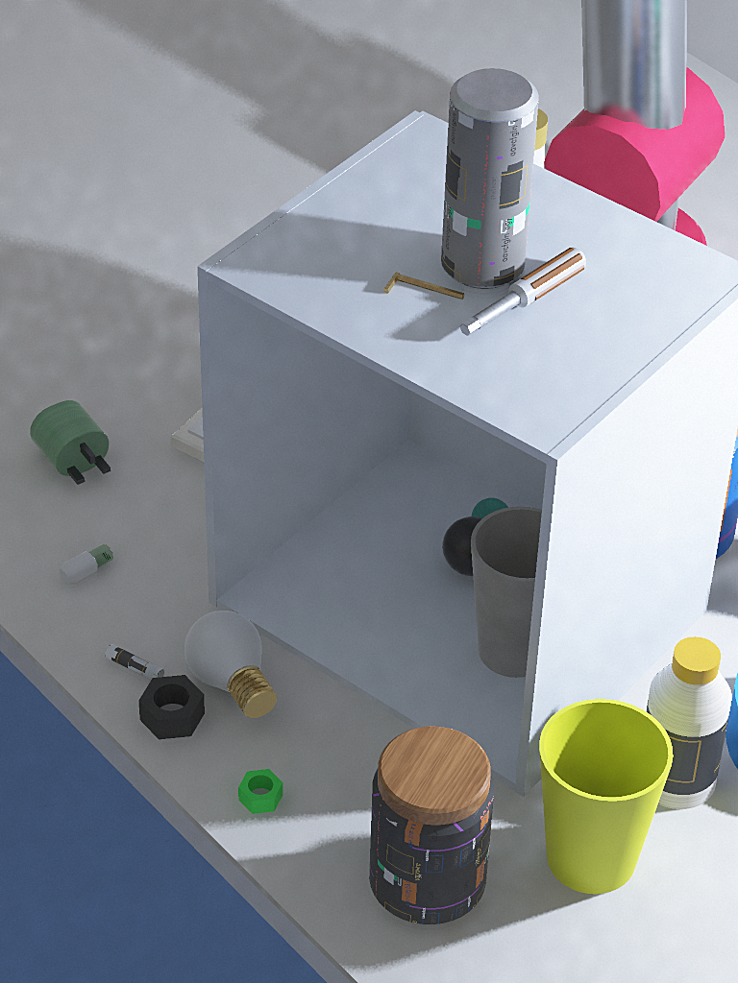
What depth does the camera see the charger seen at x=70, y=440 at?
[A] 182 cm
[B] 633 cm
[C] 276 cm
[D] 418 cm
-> A
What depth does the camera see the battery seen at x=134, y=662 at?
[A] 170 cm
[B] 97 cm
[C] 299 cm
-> A
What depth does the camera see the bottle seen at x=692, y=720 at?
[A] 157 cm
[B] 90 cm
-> A
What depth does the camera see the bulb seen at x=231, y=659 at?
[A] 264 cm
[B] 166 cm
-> B
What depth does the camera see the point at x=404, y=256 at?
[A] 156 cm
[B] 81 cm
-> A
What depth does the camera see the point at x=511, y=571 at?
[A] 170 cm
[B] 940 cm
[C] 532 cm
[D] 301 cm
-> A
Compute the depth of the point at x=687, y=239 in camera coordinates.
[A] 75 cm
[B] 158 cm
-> B
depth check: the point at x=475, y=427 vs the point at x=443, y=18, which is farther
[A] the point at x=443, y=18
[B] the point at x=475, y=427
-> A
